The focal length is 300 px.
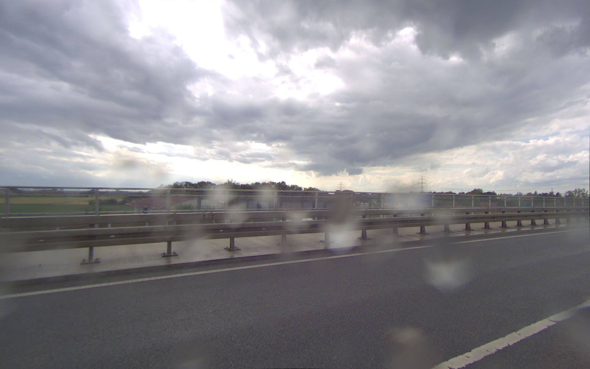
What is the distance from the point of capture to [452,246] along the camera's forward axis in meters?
7.79

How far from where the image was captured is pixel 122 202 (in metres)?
8.47

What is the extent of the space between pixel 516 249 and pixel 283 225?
20.1 feet

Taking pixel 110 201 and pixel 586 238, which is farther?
pixel 586 238

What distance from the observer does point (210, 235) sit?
246 inches

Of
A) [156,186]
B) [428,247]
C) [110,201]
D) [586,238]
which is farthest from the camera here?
[586,238]

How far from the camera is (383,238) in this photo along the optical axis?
8.70 meters

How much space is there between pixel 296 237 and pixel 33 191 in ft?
22.0

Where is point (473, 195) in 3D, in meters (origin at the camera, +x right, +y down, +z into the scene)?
(10.23, 0.48, 17.52)

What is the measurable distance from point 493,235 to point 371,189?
4866 millimetres

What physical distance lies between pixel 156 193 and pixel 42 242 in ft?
13.6

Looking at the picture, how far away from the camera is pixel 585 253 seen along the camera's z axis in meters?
7.34

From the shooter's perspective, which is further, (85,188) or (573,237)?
(573,237)

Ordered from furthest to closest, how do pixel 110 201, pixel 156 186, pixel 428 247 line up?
pixel 156 186 → pixel 110 201 → pixel 428 247

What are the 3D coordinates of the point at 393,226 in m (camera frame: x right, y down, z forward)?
(3.06, 1.22, 9.61)

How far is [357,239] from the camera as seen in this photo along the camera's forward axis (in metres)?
8.42

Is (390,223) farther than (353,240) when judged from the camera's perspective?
Yes

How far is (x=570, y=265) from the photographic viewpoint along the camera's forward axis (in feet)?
20.3

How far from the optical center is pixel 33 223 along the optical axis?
5.06m

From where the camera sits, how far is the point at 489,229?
11.3 m

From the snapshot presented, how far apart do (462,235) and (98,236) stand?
9.99 metres

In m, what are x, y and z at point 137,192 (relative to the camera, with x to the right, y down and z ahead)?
(-4.60, 0.14, 8.73)

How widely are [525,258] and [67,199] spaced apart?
1128 centimetres
